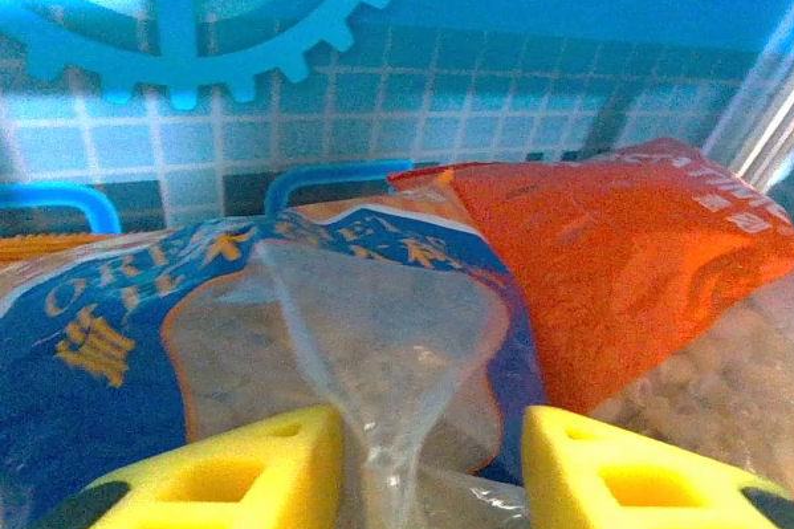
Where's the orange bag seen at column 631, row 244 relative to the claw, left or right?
Confirmed: right.
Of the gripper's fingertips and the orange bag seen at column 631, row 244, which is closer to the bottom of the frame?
The gripper's fingertips are nearer the bottom of the frame than the orange bag seen at column 631, row 244.
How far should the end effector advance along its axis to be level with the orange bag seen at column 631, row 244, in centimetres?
That'd be 10.6 cm.
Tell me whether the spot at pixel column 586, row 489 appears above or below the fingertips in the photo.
The spot at pixel column 586, row 489 appears below the fingertips in the photo.
